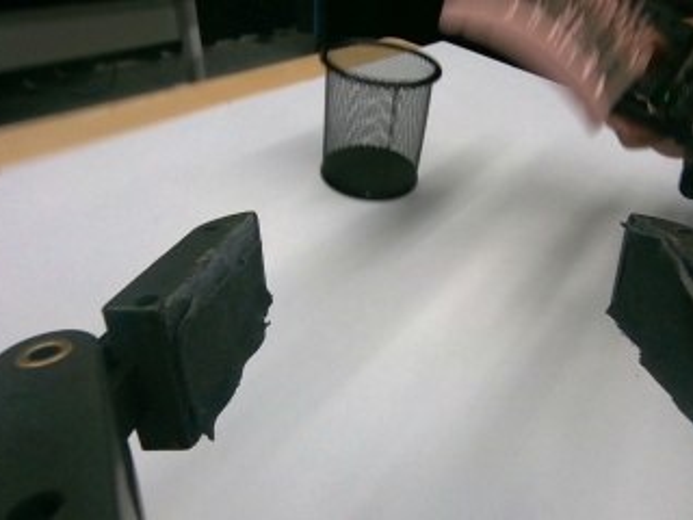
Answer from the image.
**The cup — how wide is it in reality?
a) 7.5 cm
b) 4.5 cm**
a

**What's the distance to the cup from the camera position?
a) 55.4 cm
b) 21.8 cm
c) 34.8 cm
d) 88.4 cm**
c

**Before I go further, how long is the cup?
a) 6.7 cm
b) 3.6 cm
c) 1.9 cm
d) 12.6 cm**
d

